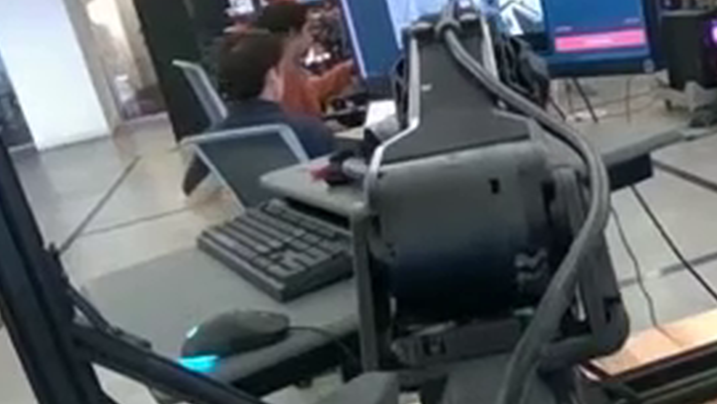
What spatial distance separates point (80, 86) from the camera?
557.1 cm

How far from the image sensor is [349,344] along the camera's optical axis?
3.327 feet

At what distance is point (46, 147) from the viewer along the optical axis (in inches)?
223.15

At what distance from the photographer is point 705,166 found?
4252 millimetres

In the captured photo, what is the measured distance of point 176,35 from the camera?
5.50 m

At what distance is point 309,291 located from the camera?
1148 mm

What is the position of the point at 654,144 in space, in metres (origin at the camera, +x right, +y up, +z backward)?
(0.424, 0.084, -1.197)

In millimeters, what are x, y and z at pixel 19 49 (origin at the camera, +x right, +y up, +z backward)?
(-1882, 856, -5487)

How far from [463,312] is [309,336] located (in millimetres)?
755

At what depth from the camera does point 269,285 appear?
116.8cm

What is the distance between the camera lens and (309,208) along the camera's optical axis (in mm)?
1419

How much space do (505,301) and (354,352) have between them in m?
0.77

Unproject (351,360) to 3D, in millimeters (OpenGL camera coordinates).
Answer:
(-5, -185, -1019)

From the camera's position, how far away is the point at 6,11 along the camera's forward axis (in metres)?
5.43

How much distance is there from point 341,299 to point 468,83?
2.550 ft

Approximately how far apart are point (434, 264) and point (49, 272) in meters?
0.48
